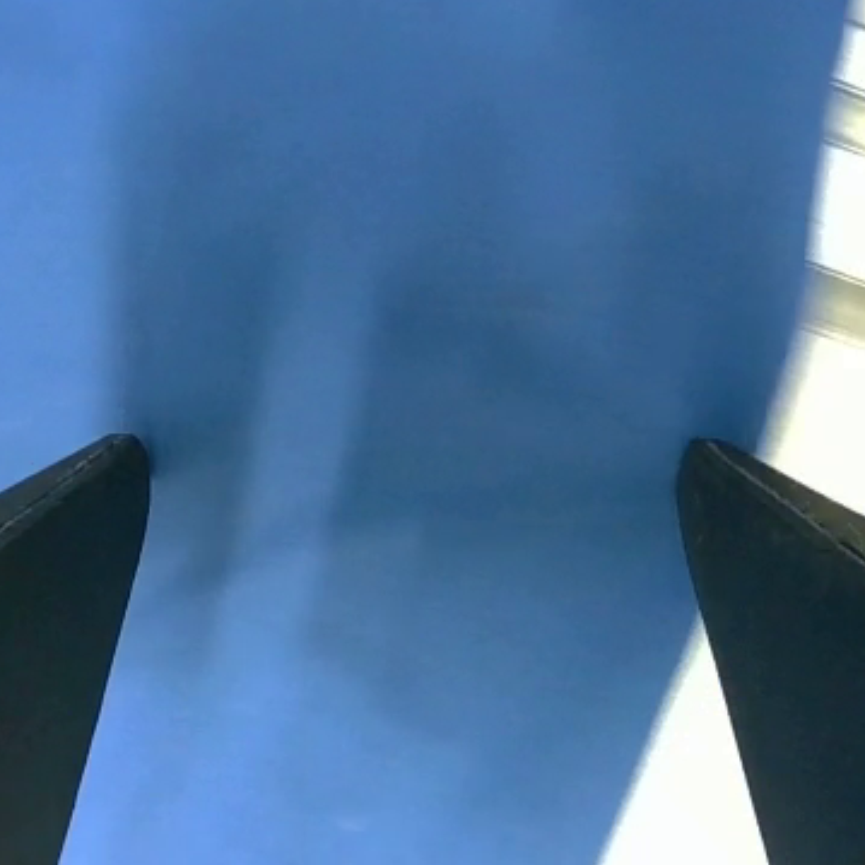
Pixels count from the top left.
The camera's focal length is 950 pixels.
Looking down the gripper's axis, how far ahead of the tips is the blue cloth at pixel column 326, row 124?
Approx. 3.6 centimeters.
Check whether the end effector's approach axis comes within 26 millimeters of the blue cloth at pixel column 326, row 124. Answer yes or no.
no
